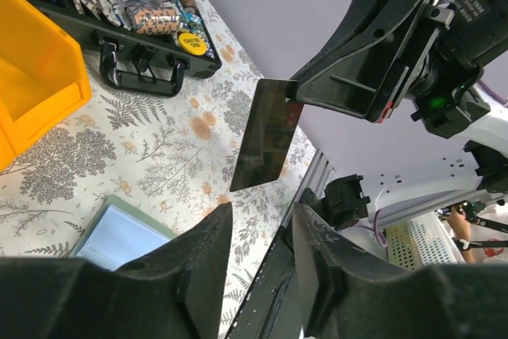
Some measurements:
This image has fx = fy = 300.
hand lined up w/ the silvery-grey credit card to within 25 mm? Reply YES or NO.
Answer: YES
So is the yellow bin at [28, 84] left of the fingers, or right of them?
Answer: left
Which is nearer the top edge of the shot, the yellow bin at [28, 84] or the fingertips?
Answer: the yellow bin at [28, 84]
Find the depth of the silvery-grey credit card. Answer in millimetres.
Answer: 213
